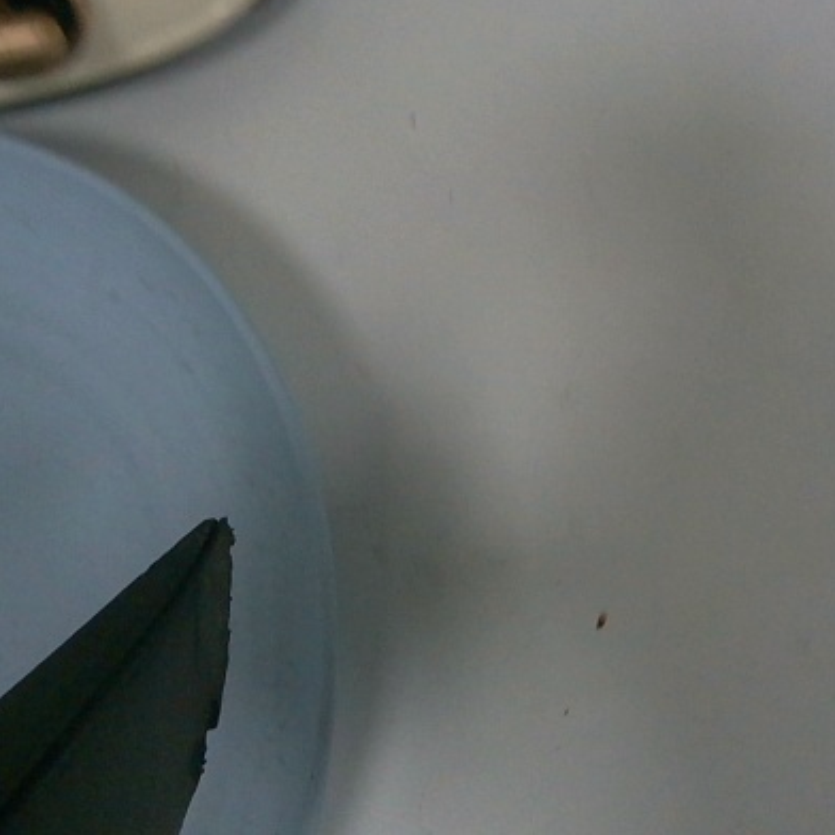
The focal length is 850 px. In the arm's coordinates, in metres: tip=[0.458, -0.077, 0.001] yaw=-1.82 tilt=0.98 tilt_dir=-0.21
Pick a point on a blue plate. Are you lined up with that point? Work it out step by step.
Blue plate: pixel (35, 388)
Where the gripper would land if lowered straight down: (527, 622)
Error right in the picture ≈ -0.117 m
Error up in the picture ≈ 0.051 m
Picture right, in the arm's axes = (cos(yaw), sin(yaw)) = (cos(-1.82), sin(-1.82)) = (-0.247, -0.969)
Picture up, in the arm's axes = (-sin(yaw), cos(yaw)) = (0.969, -0.247)
Move = error right × picture right + error up × picture up = -0.117 × (-0.247, -0.969) + 0.051 × (0.969, -0.247) = (0.078, 0.101) m
New position = tip + move = (0.458, -0.077) + (0.078, 0.101) = (0.536, 0.024) m
Length of the move = √(0.078² + 0.101²) = 0.128 m
Lined up (within 0.02 m)? 0.128 ≥ 0.02, so no
